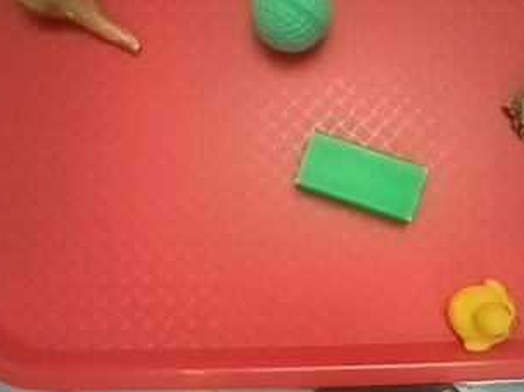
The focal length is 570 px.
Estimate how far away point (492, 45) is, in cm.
30.1
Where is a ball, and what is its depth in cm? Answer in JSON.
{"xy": [289, 9], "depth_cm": 26.4}
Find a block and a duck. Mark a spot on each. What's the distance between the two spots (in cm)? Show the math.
Block: at (362, 175), depth ≈ 28.0 cm
Duck: at (483, 313), depth ≈ 27.5 cm
Offset across the image ≈ 8.9 cm
Depth offset = 28.0 - 27.5 = 0.5 cm
Straight-line distance = √(offset across the image² + depth offset²) = √(8.9² + 0.5²) = 8.9 cm
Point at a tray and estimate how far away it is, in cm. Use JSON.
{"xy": [163, 306], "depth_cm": 28.7}
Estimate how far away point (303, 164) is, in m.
0.280
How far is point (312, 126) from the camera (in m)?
0.295
